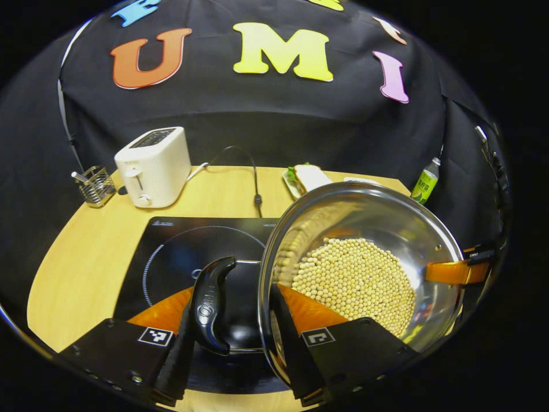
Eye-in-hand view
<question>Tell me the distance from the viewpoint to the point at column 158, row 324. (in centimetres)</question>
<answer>about 6.4 cm</answer>
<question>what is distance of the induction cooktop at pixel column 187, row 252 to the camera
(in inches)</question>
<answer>about 9.4 in</answer>
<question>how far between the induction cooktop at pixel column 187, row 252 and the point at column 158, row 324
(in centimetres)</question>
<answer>about 18.7 cm</answer>
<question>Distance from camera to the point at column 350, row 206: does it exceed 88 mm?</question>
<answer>yes</answer>
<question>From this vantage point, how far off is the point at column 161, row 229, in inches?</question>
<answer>about 10.5 in</answer>
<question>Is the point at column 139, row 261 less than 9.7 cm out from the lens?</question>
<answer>no</answer>
